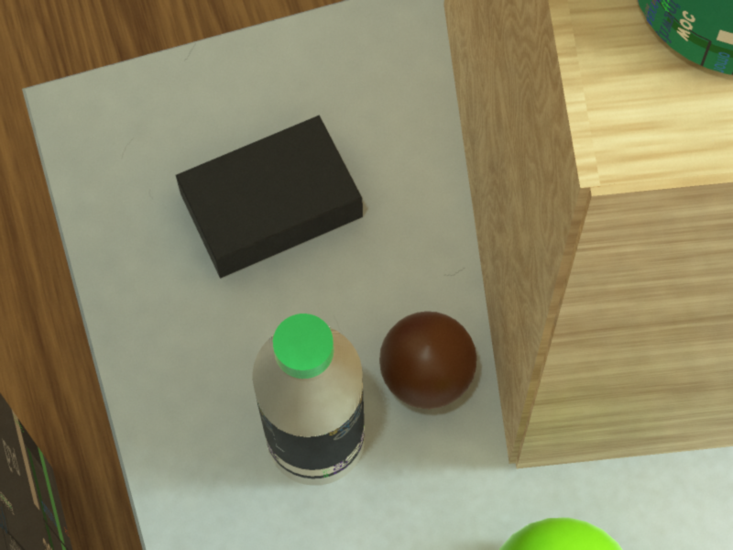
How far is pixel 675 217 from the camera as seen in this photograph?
0.629m

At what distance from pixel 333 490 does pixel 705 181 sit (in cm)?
40.2

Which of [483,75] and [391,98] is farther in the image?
[391,98]

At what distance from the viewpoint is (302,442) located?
862 mm

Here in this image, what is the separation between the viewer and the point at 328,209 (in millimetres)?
978

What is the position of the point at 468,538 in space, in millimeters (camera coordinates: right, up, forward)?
(59, -151, 930)

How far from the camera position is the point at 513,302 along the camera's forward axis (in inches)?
33.31

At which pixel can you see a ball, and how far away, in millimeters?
(428, 359), 913 millimeters

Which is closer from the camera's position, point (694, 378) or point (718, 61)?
point (718, 61)

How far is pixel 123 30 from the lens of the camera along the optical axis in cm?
198.2

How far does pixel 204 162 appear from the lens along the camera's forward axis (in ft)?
3.255

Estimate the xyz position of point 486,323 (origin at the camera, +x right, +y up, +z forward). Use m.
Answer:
(0.072, -0.029, 0.981)

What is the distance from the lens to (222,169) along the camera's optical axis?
0.989 m

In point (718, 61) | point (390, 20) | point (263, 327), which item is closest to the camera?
point (718, 61)

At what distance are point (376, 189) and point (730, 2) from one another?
462mm

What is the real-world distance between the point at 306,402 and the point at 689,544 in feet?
0.836

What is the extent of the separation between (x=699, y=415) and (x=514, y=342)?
0.114 metres

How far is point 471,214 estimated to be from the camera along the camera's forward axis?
3.309 ft
